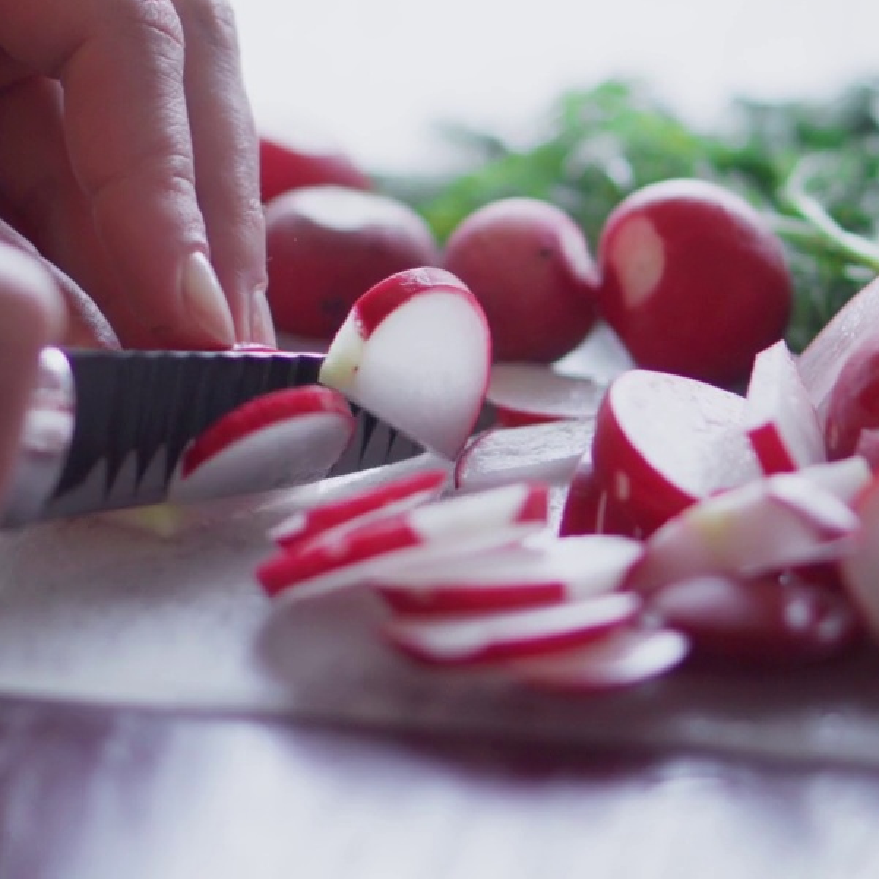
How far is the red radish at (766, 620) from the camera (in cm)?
38.2
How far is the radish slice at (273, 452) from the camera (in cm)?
41.6
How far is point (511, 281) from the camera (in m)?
0.500
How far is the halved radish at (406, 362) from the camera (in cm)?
43.1
